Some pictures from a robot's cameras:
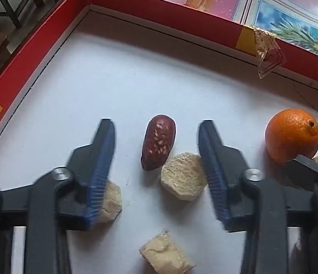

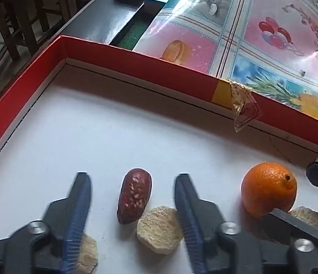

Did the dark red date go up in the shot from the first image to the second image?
no
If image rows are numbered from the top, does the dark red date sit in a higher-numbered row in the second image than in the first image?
yes
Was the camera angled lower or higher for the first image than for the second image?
lower
